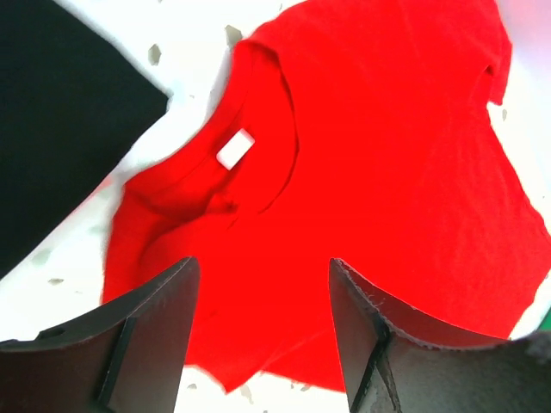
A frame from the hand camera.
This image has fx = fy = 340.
> I want to know how far pixel (306, 83) is from the camera.
(a) 45.2 cm
(b) 10.2 cm
(c) 27.5 cm
(d) 16.8 cm
(c) 27.5 cm
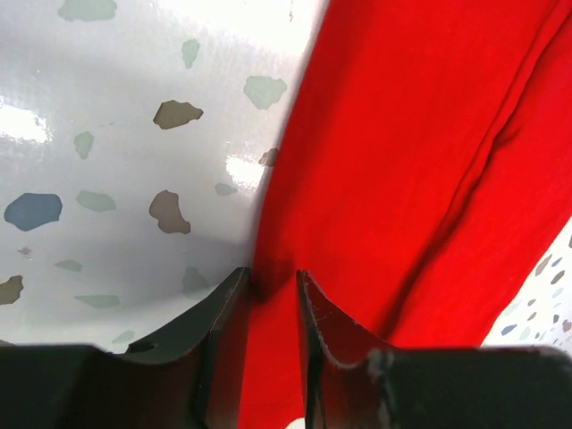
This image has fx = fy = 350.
> I want to know how far pixel (470, 138) is from the camera.
(a) 16.7 cm
(b) 29.4 cm
(a) 16.7 cm
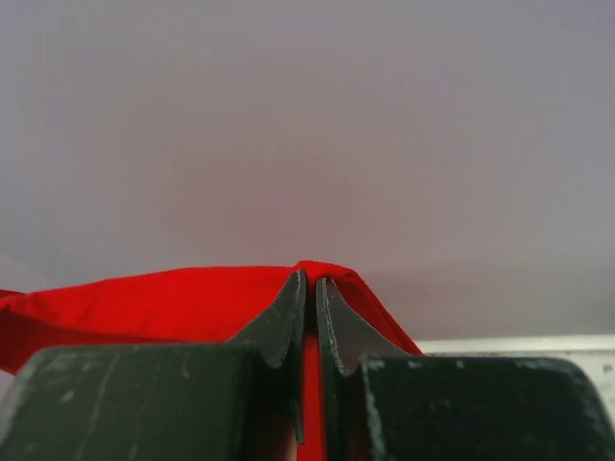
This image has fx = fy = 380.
> I want to know how far pixel (413, 219) is from the camera.
(a) 19.3 cm
(b) 39.3 cm
(c) 79.9 cm
(d) 162.6 cm
(b) 39.3 cm
